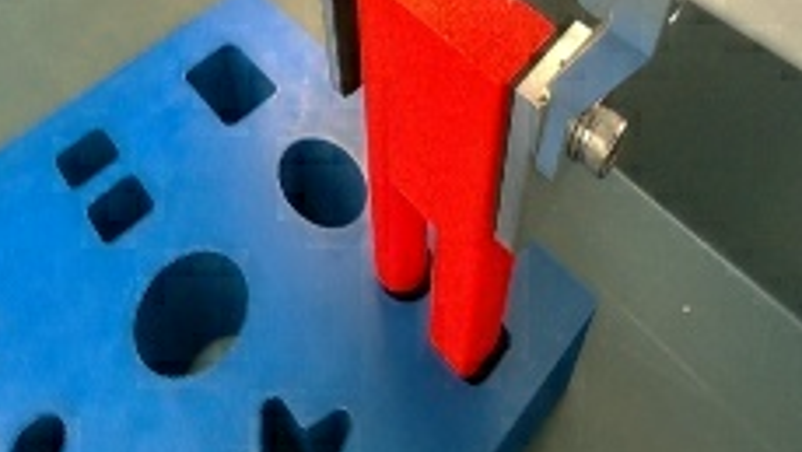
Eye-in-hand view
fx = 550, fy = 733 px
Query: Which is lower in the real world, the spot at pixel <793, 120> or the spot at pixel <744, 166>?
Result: The spot at pixel <744, 166>
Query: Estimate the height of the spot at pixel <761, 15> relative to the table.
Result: Roughly 0.180 m
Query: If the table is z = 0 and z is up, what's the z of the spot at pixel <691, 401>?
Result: Roughly 0.000 m
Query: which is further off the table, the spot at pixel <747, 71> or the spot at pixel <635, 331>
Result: The spot at pixel <747, 71>
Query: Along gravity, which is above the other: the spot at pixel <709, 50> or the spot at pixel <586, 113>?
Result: The spot at pixel <586, 113>
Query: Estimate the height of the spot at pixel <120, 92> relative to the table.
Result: Roughly 0.049 m
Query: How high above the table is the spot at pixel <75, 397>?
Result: Roughly 0.049 m
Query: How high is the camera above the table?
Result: Roughly 0.219 m
